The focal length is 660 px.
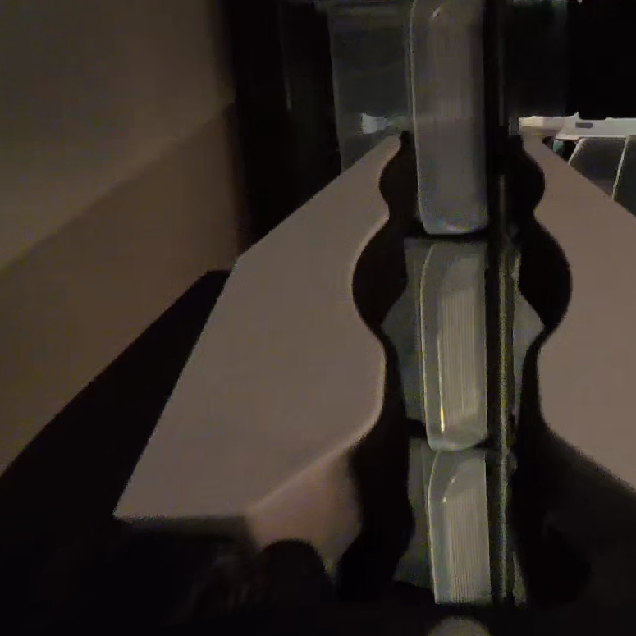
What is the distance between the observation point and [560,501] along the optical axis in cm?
7.3

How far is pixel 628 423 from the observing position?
0.07 metres

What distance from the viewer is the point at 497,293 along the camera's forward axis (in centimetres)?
15.6

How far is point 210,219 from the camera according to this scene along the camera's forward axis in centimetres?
16.2

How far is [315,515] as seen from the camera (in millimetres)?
73

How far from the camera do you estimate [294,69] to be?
0.485 ft

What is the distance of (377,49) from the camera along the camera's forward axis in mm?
146
